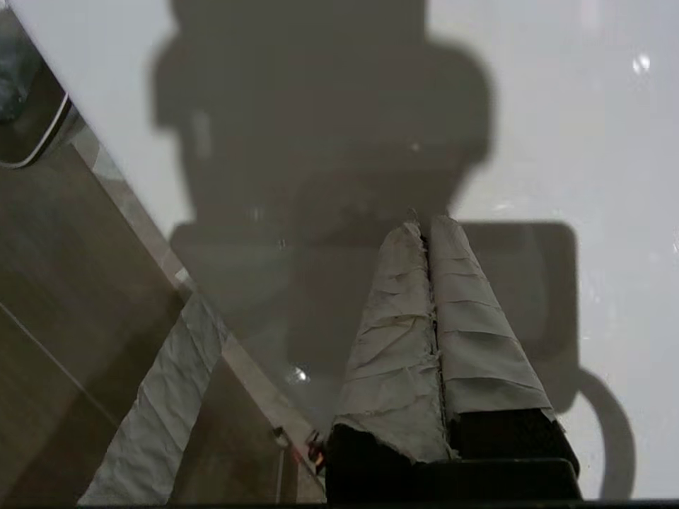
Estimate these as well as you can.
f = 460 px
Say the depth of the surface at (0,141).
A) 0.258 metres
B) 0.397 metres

B

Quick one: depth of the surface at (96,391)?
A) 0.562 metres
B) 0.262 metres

A

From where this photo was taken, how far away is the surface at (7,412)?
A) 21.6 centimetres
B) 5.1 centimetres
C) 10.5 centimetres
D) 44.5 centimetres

D

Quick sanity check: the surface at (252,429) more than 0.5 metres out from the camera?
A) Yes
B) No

A

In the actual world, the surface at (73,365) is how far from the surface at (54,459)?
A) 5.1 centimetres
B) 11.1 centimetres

B

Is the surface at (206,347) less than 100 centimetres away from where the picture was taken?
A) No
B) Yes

B

